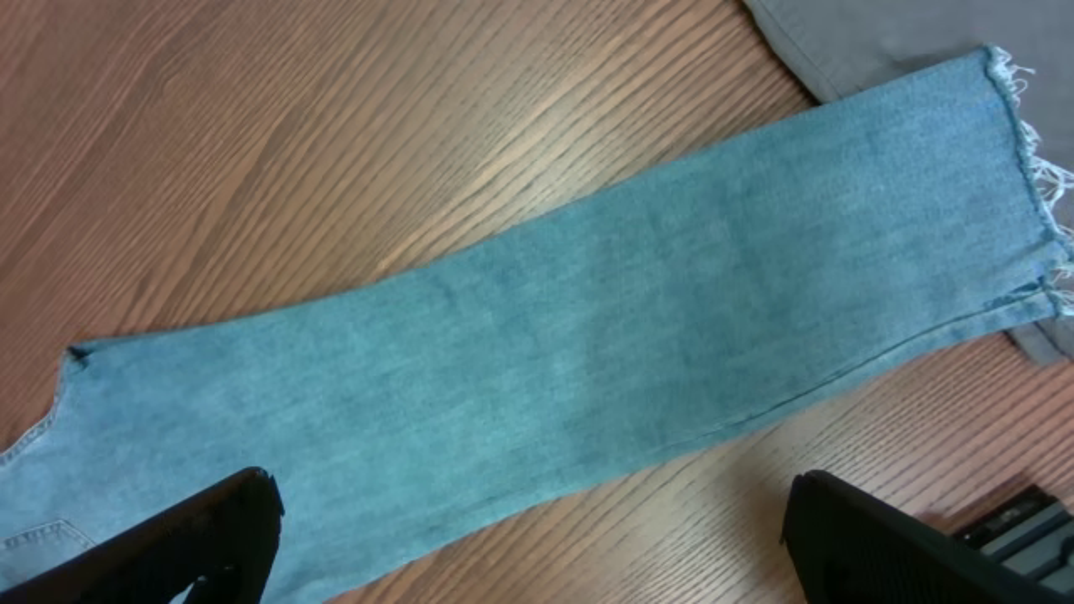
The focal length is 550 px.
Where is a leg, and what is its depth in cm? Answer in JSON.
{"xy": [586, 336], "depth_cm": 35.6}
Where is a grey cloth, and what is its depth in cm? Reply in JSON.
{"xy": [839, 41], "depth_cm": 29.2}
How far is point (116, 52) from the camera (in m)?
0.390
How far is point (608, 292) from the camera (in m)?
0.350
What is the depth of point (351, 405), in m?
0.389
